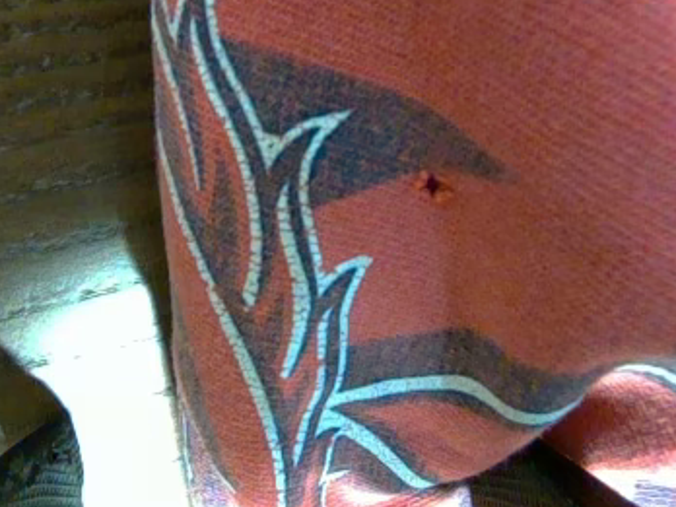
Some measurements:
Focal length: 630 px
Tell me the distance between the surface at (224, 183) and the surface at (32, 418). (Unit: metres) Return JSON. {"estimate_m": 0.047}
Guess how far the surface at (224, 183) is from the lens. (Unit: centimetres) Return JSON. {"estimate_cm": 6.7}
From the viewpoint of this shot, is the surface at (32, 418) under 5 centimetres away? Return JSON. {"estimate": false}
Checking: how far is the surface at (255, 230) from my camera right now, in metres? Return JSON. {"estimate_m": 0.069}
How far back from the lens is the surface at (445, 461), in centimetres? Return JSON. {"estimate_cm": 8.3}
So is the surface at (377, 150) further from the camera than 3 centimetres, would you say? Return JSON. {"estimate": true}
